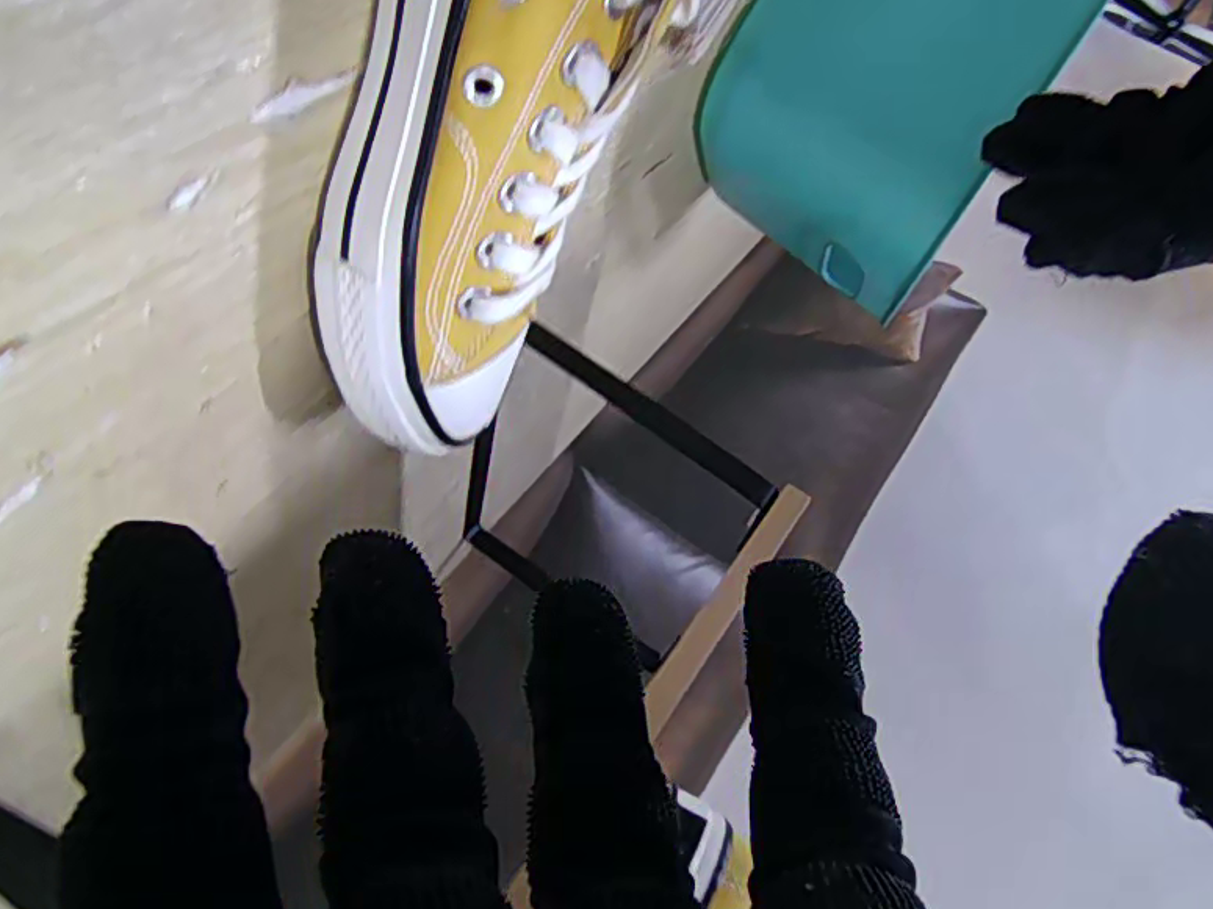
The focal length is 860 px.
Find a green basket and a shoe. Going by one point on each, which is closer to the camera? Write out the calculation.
Green basket: at (866, 79), depth: about 40.4 cm
Shoe: at (504, 71), depth: about 21.1 cm
Comparison: 21.1 < 40.4
Closer to the camera: shoe
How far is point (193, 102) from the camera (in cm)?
18.7
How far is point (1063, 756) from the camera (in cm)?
57.7
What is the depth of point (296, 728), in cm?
49.1
